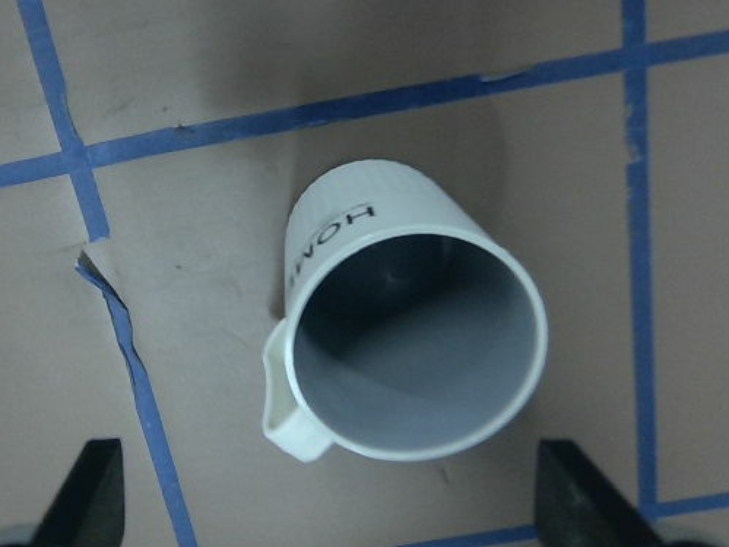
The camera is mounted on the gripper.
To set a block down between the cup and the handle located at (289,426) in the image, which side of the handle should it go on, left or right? Right
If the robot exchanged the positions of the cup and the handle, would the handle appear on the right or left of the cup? Right
